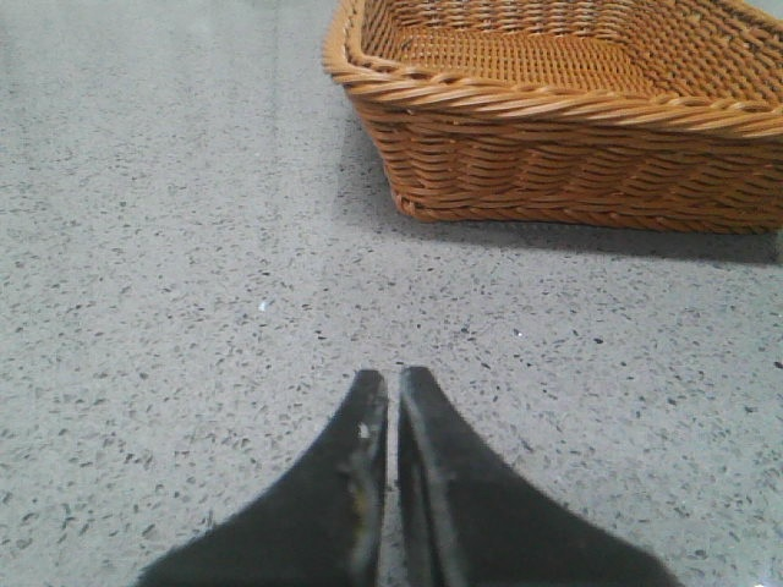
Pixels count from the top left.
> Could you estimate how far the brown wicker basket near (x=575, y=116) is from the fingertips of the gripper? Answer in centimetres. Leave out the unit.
13.2
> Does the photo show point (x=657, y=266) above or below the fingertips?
above
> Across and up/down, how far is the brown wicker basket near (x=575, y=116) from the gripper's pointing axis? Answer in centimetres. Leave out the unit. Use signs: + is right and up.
6.2, 4.9
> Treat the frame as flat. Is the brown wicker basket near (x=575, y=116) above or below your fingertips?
above
